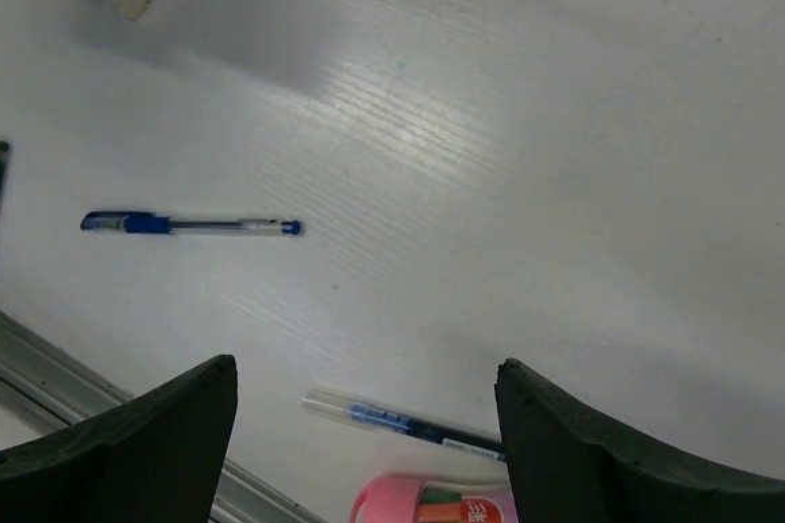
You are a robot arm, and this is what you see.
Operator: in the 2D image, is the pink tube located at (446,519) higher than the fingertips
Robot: no
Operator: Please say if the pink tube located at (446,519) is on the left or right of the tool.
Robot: right
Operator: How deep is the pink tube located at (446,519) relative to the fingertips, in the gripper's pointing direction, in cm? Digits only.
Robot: 0.6
